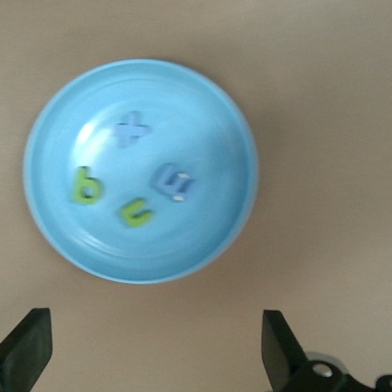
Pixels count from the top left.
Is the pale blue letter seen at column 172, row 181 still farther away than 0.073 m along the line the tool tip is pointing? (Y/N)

Y.

